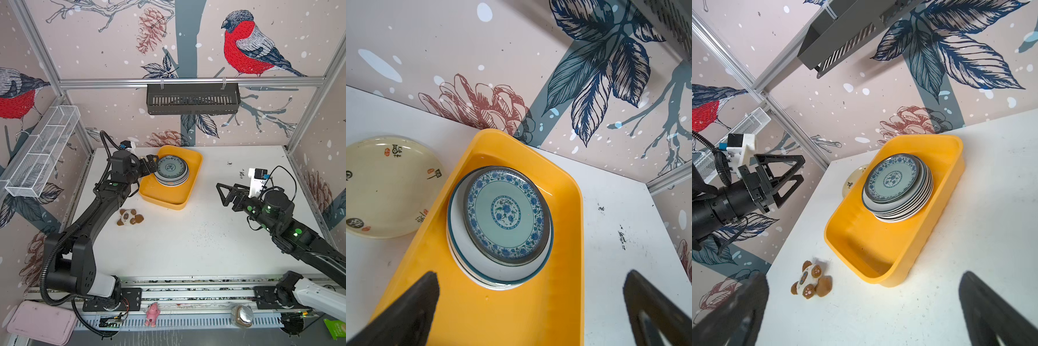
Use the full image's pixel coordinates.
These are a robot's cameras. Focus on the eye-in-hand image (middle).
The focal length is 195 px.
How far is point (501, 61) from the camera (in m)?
0.36
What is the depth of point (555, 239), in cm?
39.9
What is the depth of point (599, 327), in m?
0.36
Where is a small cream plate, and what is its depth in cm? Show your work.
Position in the image: (380, 187)
Endpoints: (356, 234), (401, 137)
Size in the image = √((401 - 356)² + (234 - 137)²) = 107 px
Actual size ≈ 14.9 cm
Depth = focal length · actual size / size in the image = 195 · 14.9 / 107 = 27.2 cm
